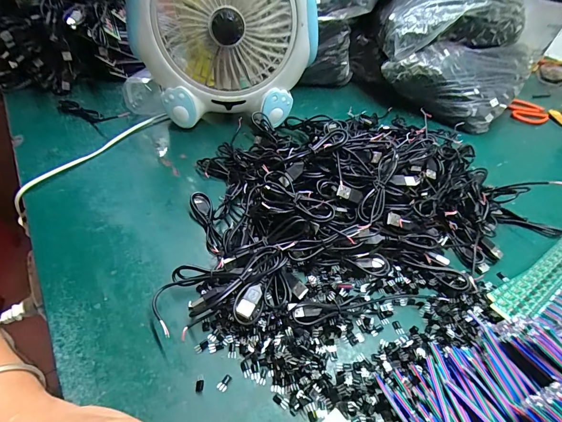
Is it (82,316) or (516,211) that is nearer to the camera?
(82,316)

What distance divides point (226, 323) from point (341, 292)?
0.363 ft

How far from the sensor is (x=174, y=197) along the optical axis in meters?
0.395

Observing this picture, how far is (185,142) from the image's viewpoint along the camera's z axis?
472 mm

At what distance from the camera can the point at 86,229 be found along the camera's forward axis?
350mm

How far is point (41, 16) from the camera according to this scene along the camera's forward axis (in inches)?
18.37

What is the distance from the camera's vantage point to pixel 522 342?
0.263m

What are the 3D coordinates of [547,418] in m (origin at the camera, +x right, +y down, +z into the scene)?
(0.178, 0.139, 0.222)

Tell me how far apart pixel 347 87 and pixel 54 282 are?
621 mm

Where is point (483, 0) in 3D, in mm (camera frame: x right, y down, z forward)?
(328, -340, 537)

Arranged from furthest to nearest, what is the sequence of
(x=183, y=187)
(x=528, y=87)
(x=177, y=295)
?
(x=528, y=87), (x=183, y=187), (x=177, y=295)

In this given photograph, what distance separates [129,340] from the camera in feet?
0.895

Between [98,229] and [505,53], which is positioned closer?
[98,229]

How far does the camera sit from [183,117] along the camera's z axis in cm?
50.9

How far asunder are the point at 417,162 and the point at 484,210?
0.311ft

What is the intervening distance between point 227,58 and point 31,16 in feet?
0.898

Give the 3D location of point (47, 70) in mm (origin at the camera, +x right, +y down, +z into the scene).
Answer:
(-382, -231, 546)

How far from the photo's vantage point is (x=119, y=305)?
294mm

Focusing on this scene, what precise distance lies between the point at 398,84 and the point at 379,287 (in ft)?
1.409

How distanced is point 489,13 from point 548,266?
1.439 ft

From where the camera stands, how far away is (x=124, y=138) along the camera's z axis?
497 millimetres

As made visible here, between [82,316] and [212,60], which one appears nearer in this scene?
[82,316]

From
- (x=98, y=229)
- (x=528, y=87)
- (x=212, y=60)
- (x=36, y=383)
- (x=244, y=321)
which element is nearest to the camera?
(x=36, y=383)
